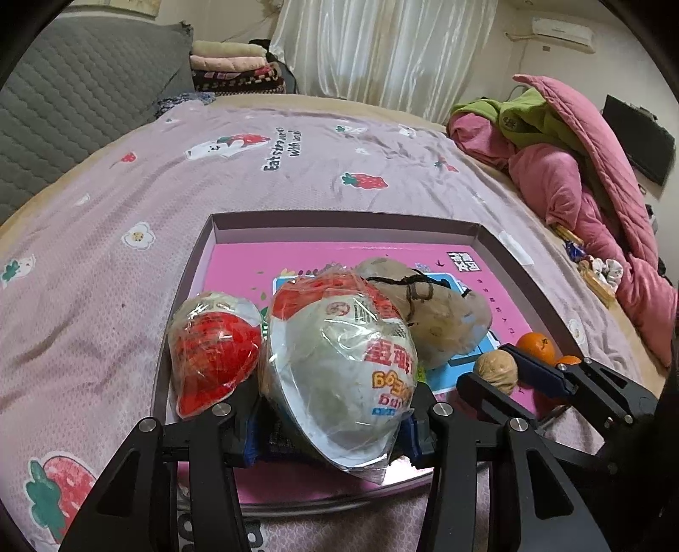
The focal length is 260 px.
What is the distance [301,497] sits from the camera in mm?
98

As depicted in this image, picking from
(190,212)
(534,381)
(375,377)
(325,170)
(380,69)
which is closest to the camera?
(375,377)

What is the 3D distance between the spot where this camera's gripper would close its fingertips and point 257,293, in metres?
0.092

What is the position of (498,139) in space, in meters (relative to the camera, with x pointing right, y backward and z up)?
(0.568, -0.666, 0.527)

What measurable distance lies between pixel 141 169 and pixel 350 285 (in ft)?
1.421

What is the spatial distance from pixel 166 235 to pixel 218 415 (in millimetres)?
219

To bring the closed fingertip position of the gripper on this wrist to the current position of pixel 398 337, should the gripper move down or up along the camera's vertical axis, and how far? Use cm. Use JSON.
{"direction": "up", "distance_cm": 2.0}

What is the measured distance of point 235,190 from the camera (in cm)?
29.9

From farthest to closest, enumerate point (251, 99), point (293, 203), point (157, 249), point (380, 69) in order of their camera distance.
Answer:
1. point (380, 69)
2. point (251, 99)
3. point (293, 203)
4. point (157, 249)

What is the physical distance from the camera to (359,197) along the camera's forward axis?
0.332m

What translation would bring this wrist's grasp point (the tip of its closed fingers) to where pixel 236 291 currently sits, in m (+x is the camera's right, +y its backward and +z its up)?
(-0.075, -0.060, 0.035)

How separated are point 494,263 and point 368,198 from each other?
0.183 metres

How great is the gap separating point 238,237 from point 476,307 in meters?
0.205

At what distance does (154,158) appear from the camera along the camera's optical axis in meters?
0.337

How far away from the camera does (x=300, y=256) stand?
0.229m

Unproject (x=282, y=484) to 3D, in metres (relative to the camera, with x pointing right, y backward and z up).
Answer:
(-0.026, -0.101, -0.095)

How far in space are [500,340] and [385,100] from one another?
2.755 meters

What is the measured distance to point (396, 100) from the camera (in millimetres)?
2111

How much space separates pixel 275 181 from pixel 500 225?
35.4cm

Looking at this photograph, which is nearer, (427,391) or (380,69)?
(427,391)

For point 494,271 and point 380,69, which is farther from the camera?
point 380,69

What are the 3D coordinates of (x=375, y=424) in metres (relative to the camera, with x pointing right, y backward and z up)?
(0.012, -0.072, -0.040)

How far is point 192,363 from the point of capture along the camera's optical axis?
0.100 meters

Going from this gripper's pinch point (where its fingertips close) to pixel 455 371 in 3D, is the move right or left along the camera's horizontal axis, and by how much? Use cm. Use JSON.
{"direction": "right", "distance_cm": 8.3}

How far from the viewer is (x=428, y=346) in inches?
5.56

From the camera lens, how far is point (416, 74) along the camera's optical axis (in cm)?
190.2
